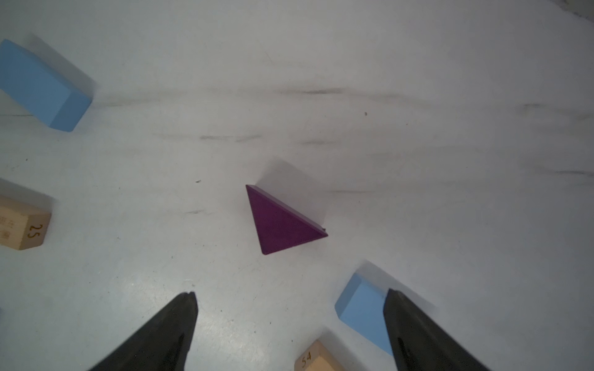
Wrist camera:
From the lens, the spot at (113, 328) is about 15.1 cm away.
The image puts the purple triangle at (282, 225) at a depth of 13.7 cm.
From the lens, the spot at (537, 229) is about 15.5 cm away.
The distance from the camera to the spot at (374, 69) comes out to 15.8 cm.
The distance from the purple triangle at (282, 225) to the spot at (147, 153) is 11.3 cm.
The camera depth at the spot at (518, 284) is 15.4 cm.
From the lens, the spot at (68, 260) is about 15.2 cm away.
